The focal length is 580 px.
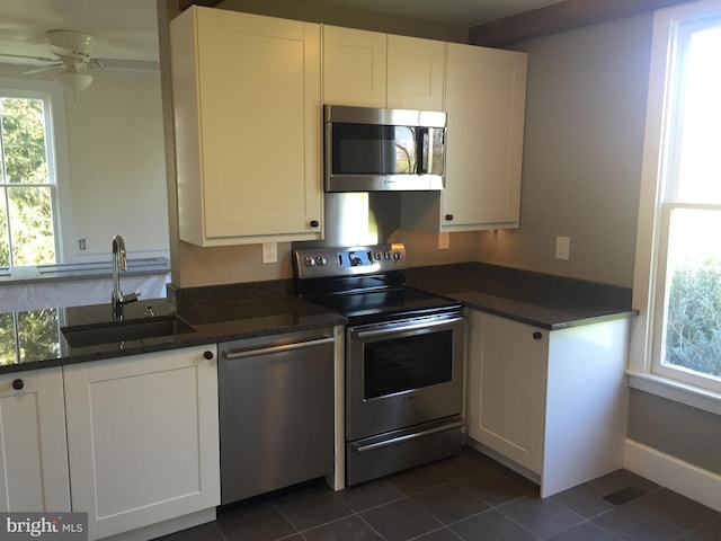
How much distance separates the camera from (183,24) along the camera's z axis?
98.0 inches

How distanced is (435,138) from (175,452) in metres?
1.95

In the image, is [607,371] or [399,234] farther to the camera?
[399,234]

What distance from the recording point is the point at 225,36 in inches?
96.7

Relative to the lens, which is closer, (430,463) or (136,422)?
(136,422)

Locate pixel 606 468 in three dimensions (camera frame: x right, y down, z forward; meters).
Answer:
(1.25, 1.00, 2.94)

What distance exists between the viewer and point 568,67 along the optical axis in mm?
3105

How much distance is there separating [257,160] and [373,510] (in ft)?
5.44

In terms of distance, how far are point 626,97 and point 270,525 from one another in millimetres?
2596

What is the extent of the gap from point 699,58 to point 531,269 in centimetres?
137

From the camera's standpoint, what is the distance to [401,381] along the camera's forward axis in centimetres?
286

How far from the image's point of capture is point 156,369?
2.24 meters

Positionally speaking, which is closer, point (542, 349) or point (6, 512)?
point (6, 512)

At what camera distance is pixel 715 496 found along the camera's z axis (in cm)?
262

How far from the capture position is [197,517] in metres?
2.49

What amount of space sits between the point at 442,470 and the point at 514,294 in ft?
3.37

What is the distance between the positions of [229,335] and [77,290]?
2921mm

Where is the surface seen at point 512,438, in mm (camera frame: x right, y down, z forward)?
(750, 834, 2875)

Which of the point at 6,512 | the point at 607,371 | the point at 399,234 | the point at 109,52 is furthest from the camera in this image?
the point at 109,52

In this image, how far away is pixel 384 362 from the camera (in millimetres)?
2793

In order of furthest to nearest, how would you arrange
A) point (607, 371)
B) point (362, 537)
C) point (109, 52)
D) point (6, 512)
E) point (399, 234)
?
point (109, 52) → point (399, 234) → point (607, 371) → point (362, 537) → point (6, 512)

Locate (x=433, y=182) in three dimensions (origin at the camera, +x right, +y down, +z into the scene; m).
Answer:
(0.38, -0.47, 3.07)

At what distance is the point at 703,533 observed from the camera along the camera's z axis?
2455mm
